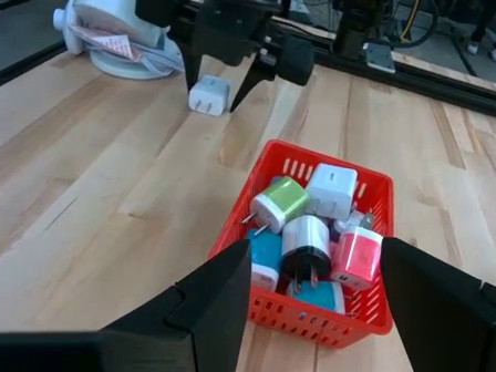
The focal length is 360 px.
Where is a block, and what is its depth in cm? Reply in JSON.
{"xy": [209, 96], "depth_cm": 41.2}
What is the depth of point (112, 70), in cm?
43.2
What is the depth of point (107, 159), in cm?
33.2
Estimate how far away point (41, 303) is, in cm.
22.7
